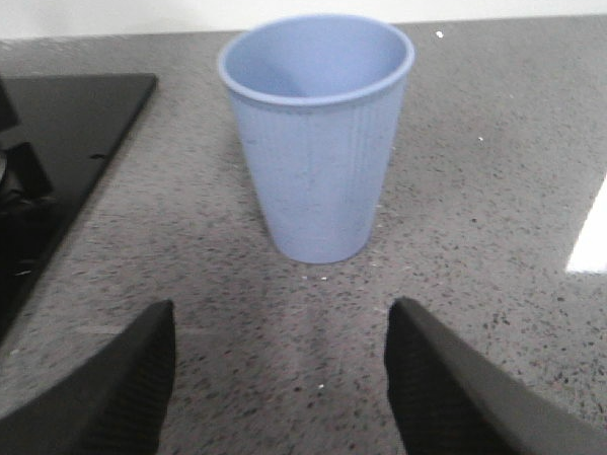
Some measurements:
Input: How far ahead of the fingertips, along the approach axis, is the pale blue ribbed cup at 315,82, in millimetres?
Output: 163 millimetres more.
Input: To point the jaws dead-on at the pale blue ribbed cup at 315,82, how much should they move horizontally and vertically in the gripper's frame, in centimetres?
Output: You'd move 1.4 centimetres to the right and 3.7 centimetres up.
